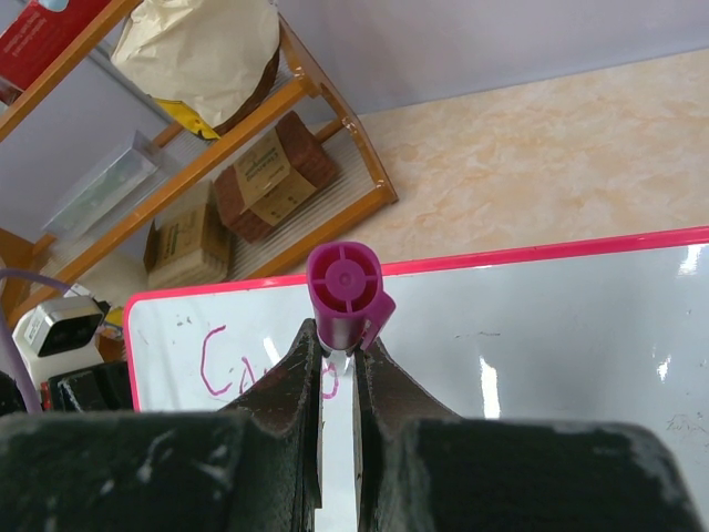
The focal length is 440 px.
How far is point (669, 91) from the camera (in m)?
0.37
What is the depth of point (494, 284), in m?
0.18
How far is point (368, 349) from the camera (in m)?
0.12
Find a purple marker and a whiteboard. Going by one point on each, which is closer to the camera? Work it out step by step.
Purple marker: pixel (352, 307), depth ≈ 8.5 cm
Whiteboard: pixel (569, 333), depth ≈ 16.6 cm
Comparison: 8.5 < 16.6
Closer to the camera: purple marker
